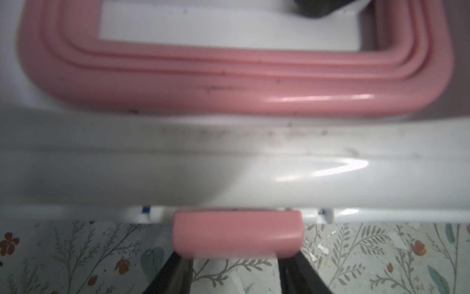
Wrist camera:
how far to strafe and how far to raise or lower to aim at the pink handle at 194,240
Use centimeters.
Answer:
Approximately 1.4 cm left and 3.3 cm up.
